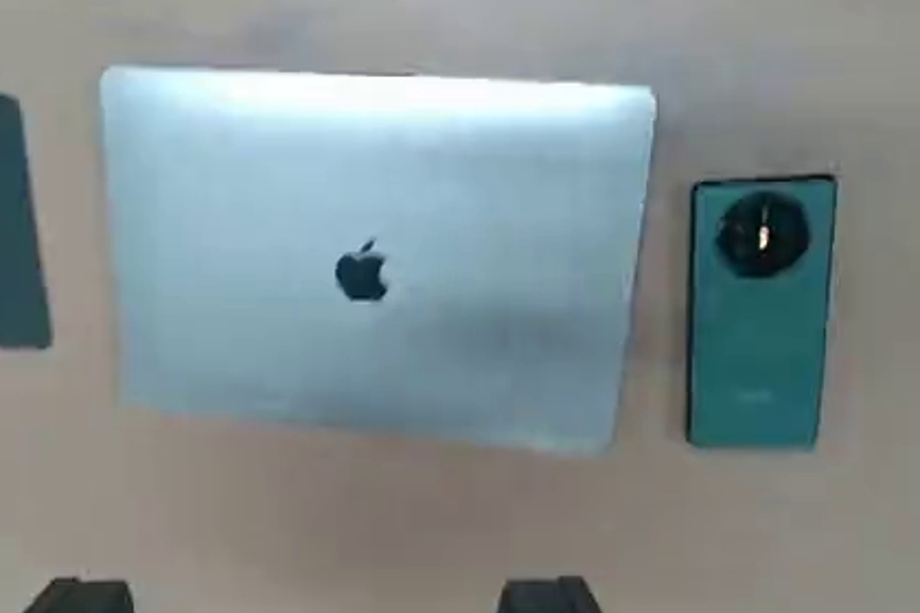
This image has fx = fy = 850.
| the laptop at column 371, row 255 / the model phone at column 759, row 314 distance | 21.6 cm |
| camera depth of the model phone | 46.1 cm |
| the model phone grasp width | 7.3 cm |
